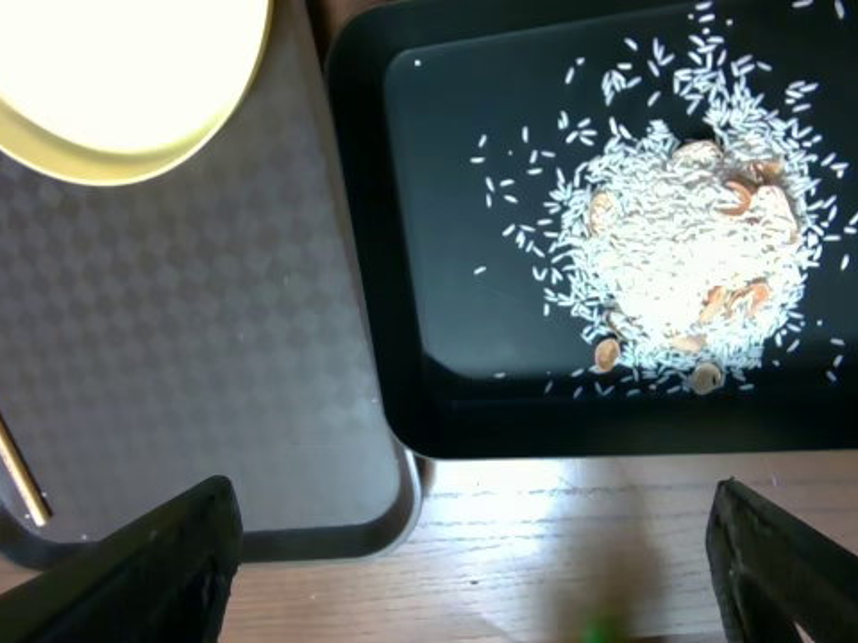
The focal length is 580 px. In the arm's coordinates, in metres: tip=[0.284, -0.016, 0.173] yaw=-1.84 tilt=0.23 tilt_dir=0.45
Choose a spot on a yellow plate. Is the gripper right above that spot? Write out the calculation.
Yellow plate: pixel (97, 83)
Spot straight below the gripper: (529, 295)
Error right in the image ≈ -0.213 m
Error up in the image ≈ 0.098 m
Image right, in the arm's axes = (cos(yaw), sin(yaw)) = (cos(-1.84), sin(-1.84)) = (-0.266, -0.964)
Image up, in the arm's axes = (-sin(yaw), cos(yaw)) = (0.964, -0.266)
Move = error right × image right + error up × image up = -0.213 × (-0.266, -0.964) + 0.098 × (0.964, -0.266) = (0.151, 0.179) m
New position = tip + move = (0.284, -0.016) + (0.151, 0.179) = (0.435, 0.163) m
Length of the move = √(0.151² + 0.179²) = 0.234 m
Lined up (within 0.02 m)? 0.234 ≥ 0.02, so no
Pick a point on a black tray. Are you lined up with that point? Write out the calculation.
Black tray: pixel (445, 70)
Spot straight below the gripper: (529, 295)
Error right in the image ≈ -0.039 m
Error up in the image ≈ 0.099 m
Image right, in the arm's axes = (cos(yaw), sin(yaw)) = (cos(-1.84), sin(-1.84)) = (-0.266, -0.964)
Image up, in the arm's axes = (-sin(yaw), cos(yaw)) = (0.964, -0.266)
Move = error right × image right + error up × image up = -0.039 × (-0.266, -0.964) + 0.099 × (0.964, -0.266) = (0.106, 0.011) m
New position = tip + move = (0.284, -0.016) + (0.106, 0.011) = (0.390, -0.005) m
Length of the move = √(0.106² + 0.011²) = 0.107 m
Lined up (within 0.02 m)? 0.107 ≥ 0.02, so no
